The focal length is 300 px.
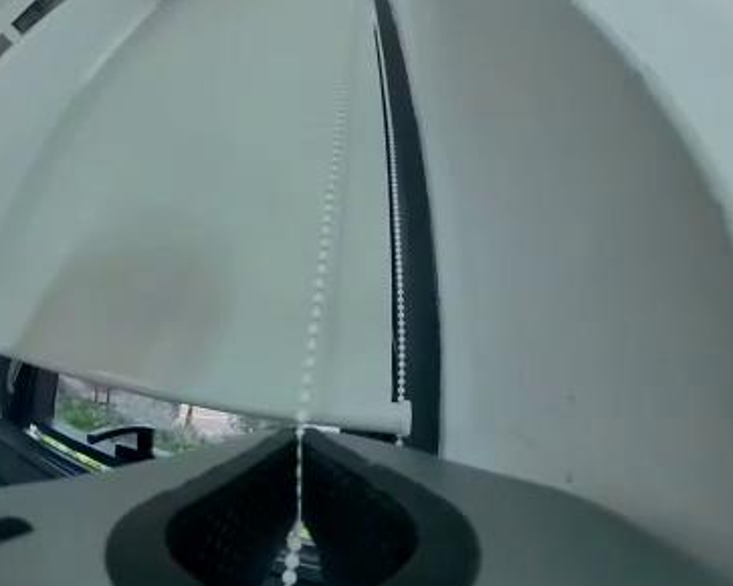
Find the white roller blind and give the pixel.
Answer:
(190, 227)

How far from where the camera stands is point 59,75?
376mm

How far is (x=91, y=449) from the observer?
341mm

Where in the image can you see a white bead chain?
(328, 227)

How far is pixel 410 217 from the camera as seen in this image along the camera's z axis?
27.9cm

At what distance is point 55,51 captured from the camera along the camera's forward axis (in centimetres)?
34.8

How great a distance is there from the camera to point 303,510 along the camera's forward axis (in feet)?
0.310

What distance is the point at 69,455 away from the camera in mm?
283

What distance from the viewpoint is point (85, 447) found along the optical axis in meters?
0.342
